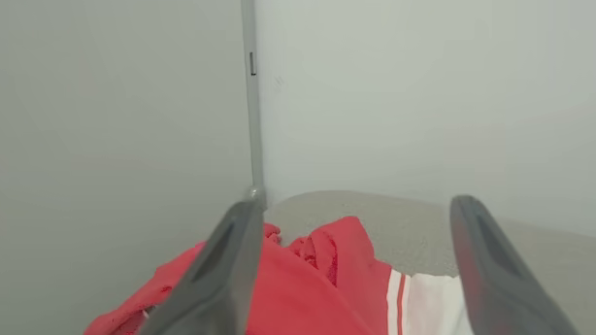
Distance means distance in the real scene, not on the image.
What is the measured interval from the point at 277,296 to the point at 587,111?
1.596 feet

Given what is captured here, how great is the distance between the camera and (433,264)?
40.4cm

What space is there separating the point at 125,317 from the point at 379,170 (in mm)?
487

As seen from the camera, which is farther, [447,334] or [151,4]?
[151,4]

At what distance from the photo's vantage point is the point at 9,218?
489 millimetres

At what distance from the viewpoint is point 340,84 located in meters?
0.73

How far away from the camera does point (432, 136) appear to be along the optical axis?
67.8 centimetres

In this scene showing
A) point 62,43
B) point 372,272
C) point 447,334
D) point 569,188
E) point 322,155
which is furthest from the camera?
point 322,155

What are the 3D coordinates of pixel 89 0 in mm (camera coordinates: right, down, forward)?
(-207, -168, 521)

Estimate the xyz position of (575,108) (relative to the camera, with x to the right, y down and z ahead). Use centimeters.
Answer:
(35.4, -7.7, 56.8)

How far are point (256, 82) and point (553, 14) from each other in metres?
0.46

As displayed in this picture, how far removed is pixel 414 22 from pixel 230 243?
1.997ft

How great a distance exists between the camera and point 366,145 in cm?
73.7

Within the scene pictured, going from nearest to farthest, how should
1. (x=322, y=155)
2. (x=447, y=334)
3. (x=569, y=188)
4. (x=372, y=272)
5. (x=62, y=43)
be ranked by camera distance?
(x=447, y=334) < (x=372, y=272) < (x=62, y=43) < (x=569, y=188) < (x=322, y=155)

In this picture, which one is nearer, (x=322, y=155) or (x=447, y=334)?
(x=447, y=334)

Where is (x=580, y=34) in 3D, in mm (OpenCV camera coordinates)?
(343, -164, 538)

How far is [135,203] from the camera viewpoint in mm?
621

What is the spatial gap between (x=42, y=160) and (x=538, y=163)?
58.4 cm

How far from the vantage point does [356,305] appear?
308mm

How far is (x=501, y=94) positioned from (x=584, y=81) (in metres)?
0.10

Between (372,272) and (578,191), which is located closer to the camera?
(372,272)

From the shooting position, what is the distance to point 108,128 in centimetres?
57.1

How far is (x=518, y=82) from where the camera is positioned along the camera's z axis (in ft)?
1.95
